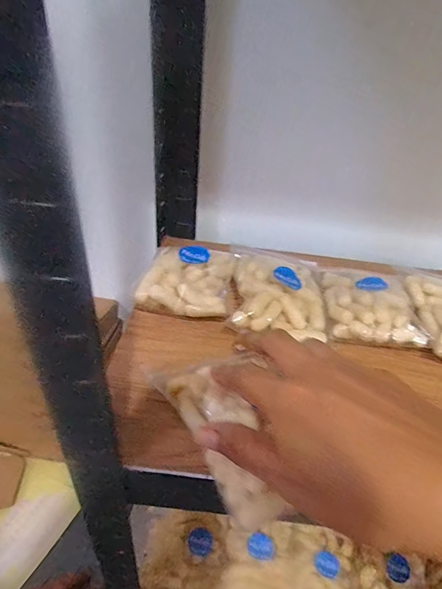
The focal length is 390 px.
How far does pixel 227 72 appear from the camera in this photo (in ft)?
1.331

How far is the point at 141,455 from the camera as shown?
0.241m

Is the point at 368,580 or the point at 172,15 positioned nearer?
the point at 172,15

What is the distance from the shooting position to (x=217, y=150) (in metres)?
0.439

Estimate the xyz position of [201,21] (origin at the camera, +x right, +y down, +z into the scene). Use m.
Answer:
(-0.016, -0.235, 0.359)

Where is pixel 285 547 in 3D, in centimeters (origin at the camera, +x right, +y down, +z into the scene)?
(7.6, 29.8, 43.3)

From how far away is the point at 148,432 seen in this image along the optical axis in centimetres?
25.4

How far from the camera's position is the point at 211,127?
16.46 inches

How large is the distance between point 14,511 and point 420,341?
61.3cm

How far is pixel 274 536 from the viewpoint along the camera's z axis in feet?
1.445

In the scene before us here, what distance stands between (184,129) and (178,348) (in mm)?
219

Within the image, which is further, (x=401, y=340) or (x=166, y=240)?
(x=166, y=240)

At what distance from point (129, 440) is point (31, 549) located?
44.4 centimetres

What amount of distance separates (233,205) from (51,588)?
0.549 metres

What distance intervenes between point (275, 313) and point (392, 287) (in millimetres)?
143

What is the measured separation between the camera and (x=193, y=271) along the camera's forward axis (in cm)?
36.1

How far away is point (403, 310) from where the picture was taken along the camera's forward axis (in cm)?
33.7

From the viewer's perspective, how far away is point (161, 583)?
1.317ft

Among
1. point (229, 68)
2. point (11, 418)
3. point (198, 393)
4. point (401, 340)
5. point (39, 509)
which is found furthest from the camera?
point (11, 418)

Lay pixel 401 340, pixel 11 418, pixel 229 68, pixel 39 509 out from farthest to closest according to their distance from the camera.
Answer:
1. pixel 11 418
2. pixel 39 509
3. pixel 229 68
4. pixel 401 340

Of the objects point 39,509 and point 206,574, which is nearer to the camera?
point 206,574

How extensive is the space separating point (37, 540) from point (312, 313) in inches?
20.59

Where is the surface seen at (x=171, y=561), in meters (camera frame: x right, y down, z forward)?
(-0.055, 0.301, 0.416)
